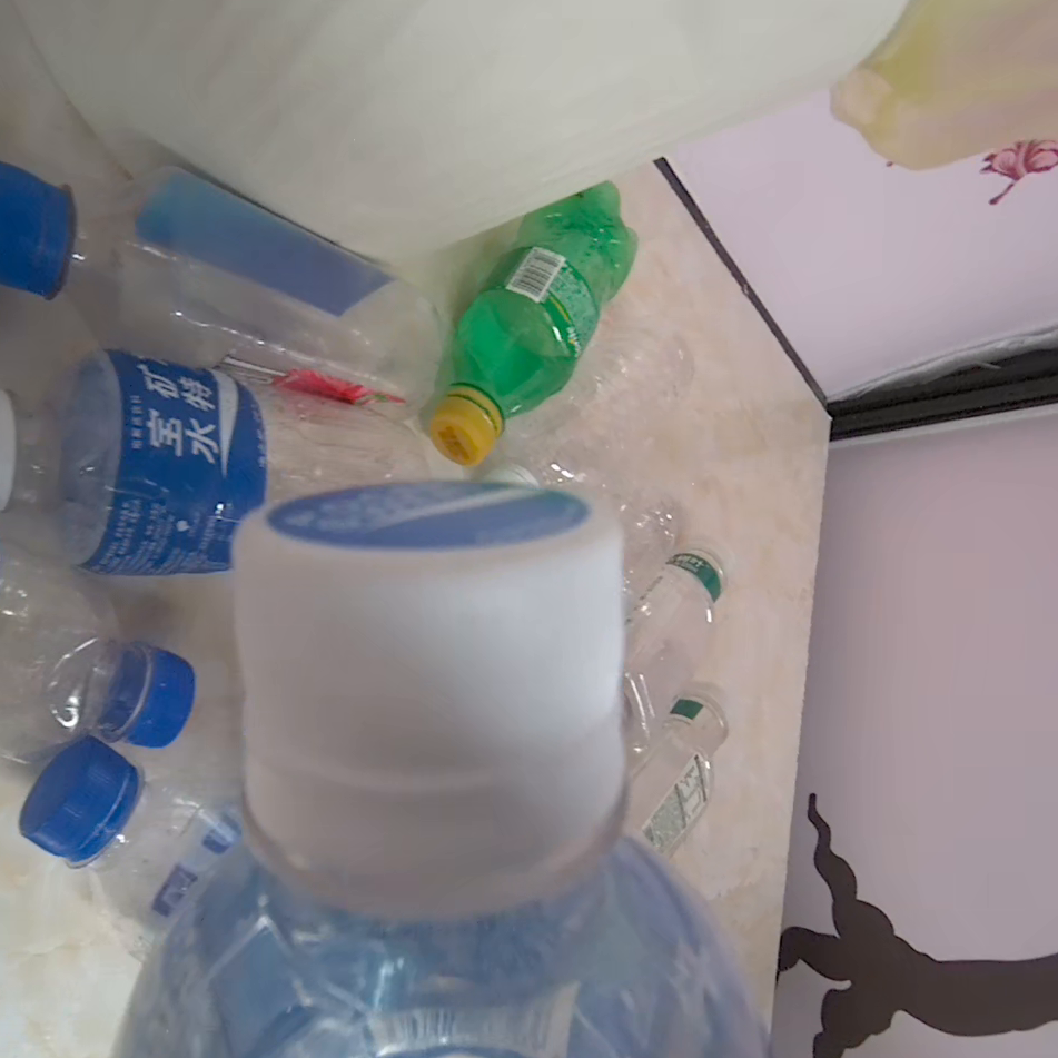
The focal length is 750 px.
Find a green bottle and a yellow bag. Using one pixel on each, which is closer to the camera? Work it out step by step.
Green bottle: at (526, 328), depth ≈ 34.6 cm
Yellow bag: at (1001, 63), depth ≈ 16.6 cm
Compare the depths: 16.6 < 34.6
Closer to the camera: yellow bag
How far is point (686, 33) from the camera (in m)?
0.174
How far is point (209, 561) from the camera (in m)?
0.238
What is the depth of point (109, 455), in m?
0.207
